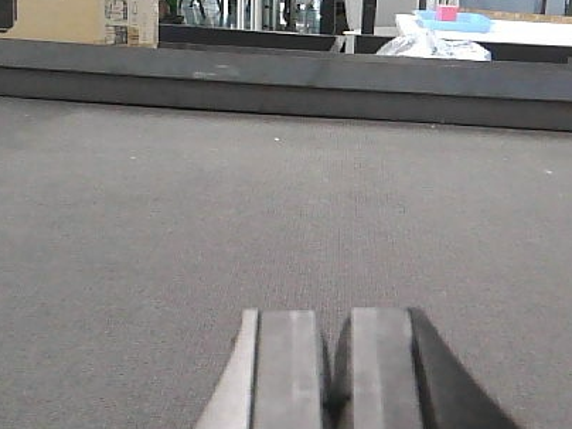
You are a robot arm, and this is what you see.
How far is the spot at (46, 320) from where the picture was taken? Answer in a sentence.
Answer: The camera's distance to the spot at (46, 320) comes out to 45 cm.
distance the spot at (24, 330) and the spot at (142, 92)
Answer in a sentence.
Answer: The real-world distance between the spot at (24, 330) and the spot at (142, 92) is approximately 54 cm.
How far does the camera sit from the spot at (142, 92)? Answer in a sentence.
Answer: From the viewpoint of this photo, the spot at (142, 92) is 92 cm away.
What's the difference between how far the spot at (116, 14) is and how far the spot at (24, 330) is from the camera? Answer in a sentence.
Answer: The spot at (116, 14) is farther from the camera than the spot at (24, 330) by 53 cm.
